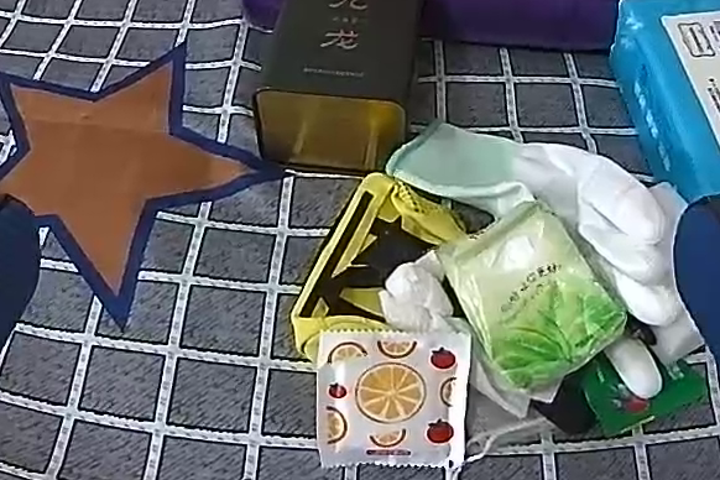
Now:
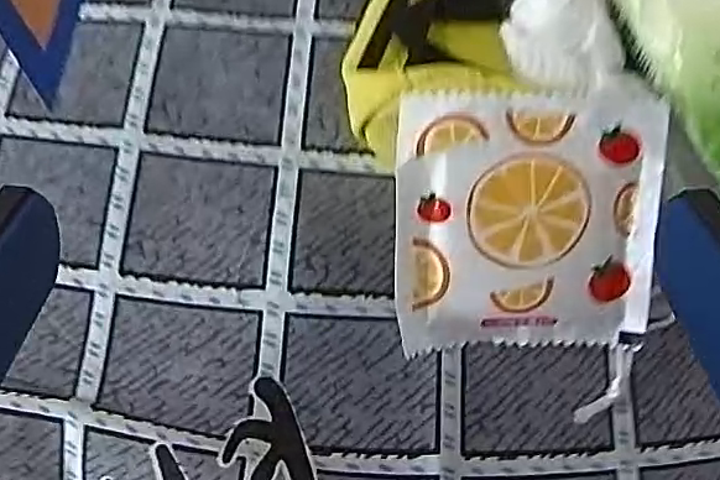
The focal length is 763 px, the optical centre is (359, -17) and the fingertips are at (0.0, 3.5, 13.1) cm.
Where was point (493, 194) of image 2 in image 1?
[369, 383]
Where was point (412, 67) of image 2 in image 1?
[329, 315]
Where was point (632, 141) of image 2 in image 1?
[451, 356]
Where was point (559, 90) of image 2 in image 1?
[410, 328]
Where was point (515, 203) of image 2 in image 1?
[381, 388]
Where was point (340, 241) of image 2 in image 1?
[291, 408]
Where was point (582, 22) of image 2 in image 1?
[424, 291]
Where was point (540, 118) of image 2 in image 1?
[396, 343]
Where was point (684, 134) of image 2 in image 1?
[484, 351]
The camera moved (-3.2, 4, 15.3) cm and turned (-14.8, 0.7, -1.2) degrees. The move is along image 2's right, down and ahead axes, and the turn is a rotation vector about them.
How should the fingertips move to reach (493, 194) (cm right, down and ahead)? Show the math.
Match in image 1: (369, 383)
Lens distortion: noticeable, but triangulation still works here
Corrected for the turn = (369, 383) rotated by (14.8, -0.7, 1.2) degrees = (353, 157)
Shift in x = 353 - 493 = -140 px
Pixels from centre = 353 - 359 = -6 px
Depth = (focal length * move right - pixels from centre * move ahead) / shift = (763 * (-3.2) - (-6) * 15.3) / (-140) = (-2441.6 - (-91.8)) / (-140) = -2349.8 / (-140) = 16.8 cm
Right of the camera ≈ 3.1 cm
Down from the camera ≈ 4.8 cm
Offset = (right, down, depth) - fingertips = (3.1, 4.8, 16.8) - (0.0, 3.5, 13.1) = (3.1, 1.3, 3.7) cm
Between the fingers? no
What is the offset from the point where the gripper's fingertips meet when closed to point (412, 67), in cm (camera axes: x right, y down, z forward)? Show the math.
Match in image 1: (329, 315)
Lens distortion: noticeable, but triangulation still works here
Corrected for the turn = (329, 315) rotated by (14.8, -0.7, 1.2) degrees = (318, 99)
Shift in x = 318 - 412 = -94 px
Pixels from centre = 318 - 359 = -41 px
Depth = (focal length * move right - pixels from centre * move ahead) / shift = (763 * (-3.2) - (-41) * 15.3) / (-94) = (-2441.6 - (-627.3)) / (-94) = -1814.3 / (-94) = 19.3 cm
Right of the camera = (x - centre x) * depth / focal length = (412 - 359) * 19.3 / 763 = 1.3 cm
Down from the camera = (y - centre y) * depth / focal length = (67 - (-17)) * 19.3 / 763 = 2.1 cm
Offset = (right, down, depth) - fingertips = (1.3, 2.1, 19.3) - (0.0, 3.5, 13.1) = (1.3, -1.4, 6.2) cm
Between the fingers? no
